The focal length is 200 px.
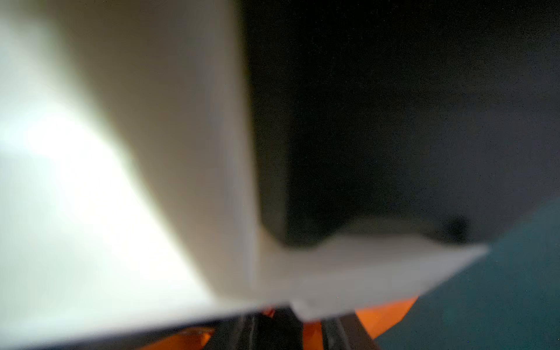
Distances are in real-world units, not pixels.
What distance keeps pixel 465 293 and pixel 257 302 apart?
0.783 ft

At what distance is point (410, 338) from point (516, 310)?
0.424 ft

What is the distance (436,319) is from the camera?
7.23 inches

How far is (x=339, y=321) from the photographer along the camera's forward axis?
2.84 inches

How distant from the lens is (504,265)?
0.706 ft

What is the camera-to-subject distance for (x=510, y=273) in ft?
0.70

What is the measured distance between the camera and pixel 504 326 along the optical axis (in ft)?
0.64

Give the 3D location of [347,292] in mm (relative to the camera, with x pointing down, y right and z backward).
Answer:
(48, 26, -81)

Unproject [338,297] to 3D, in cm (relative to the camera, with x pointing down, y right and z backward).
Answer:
(4.8, 2.2, -7.9)

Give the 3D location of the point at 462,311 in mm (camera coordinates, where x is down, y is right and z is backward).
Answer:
(129, 173, -191)

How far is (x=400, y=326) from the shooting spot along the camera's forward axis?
0.18m

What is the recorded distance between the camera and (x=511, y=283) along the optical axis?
210mm

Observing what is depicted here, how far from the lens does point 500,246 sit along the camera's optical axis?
0.730 ft

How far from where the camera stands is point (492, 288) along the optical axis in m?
0.20
